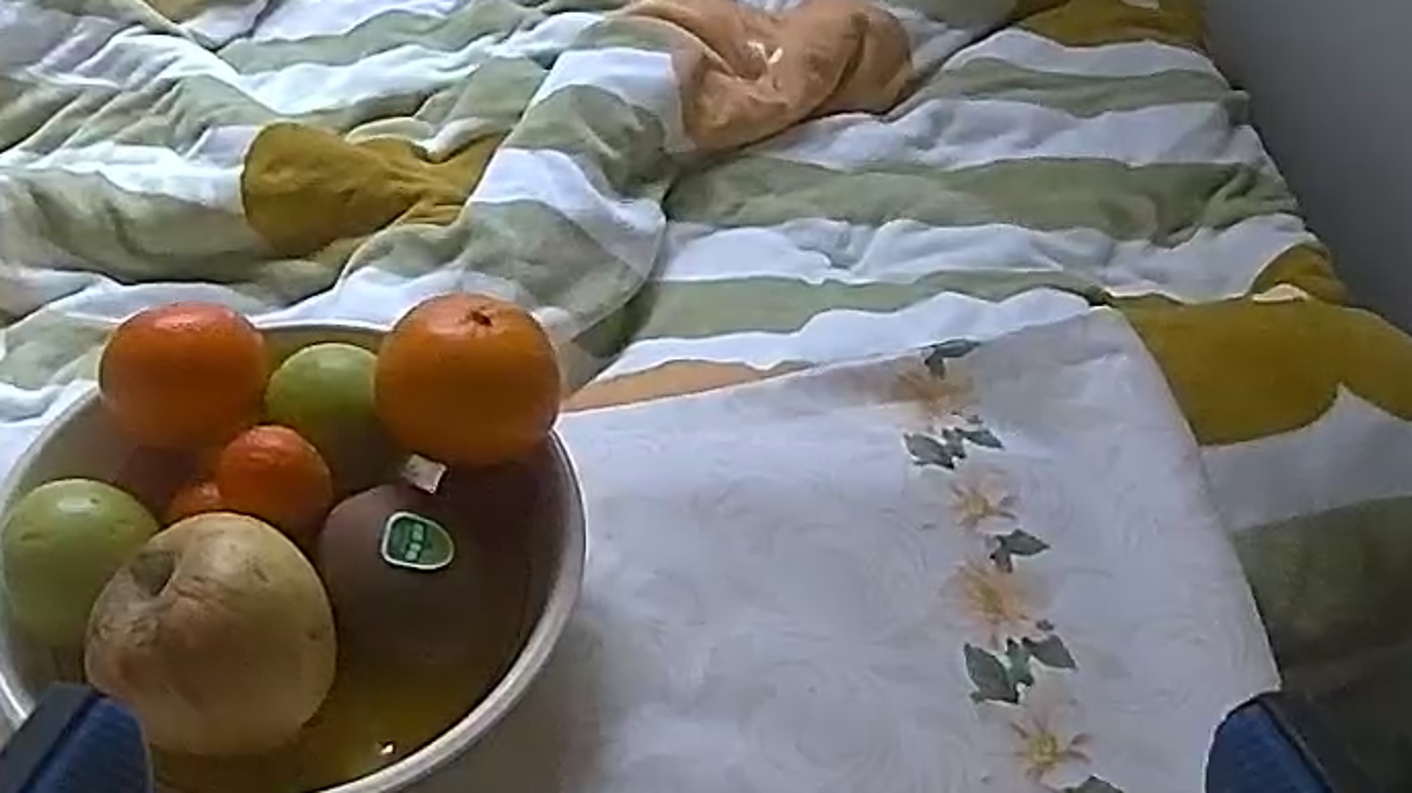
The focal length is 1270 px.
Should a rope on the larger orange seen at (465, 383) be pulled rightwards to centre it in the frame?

yes

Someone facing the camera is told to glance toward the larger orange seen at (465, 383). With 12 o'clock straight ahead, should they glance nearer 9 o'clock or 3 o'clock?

3 o'clock

